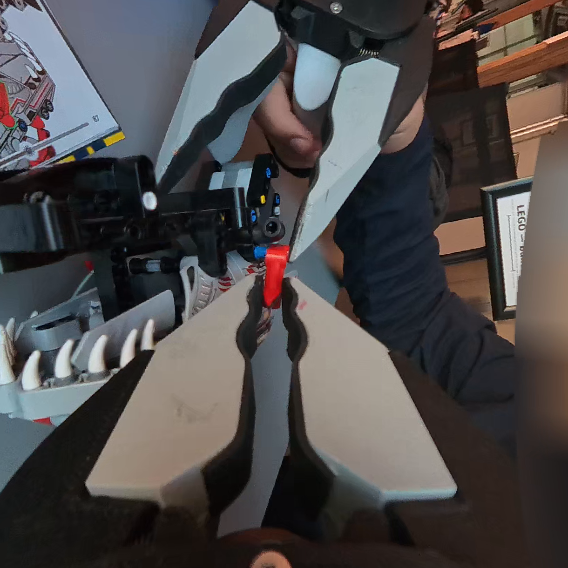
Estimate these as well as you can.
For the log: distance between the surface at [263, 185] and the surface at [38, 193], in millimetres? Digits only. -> 117
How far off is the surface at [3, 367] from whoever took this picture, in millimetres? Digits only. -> 97
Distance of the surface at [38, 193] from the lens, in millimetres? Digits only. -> 89
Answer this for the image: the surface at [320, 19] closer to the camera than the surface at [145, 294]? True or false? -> false
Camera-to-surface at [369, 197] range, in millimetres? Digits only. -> 325
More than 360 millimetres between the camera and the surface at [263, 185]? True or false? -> false
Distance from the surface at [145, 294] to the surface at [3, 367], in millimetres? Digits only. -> 47
